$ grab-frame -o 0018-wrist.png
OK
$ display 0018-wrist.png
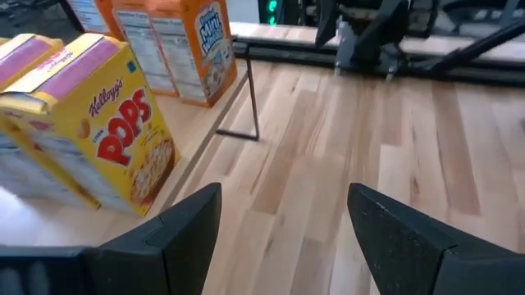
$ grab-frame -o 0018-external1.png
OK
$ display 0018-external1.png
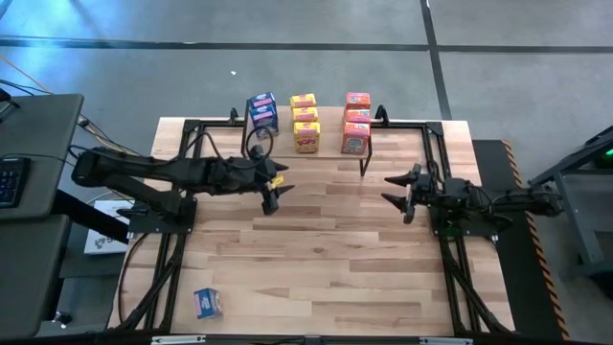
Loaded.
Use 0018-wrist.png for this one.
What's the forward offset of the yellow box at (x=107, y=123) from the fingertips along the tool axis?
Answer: approx. 7.3 cm
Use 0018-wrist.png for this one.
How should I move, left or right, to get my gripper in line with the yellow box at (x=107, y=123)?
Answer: left
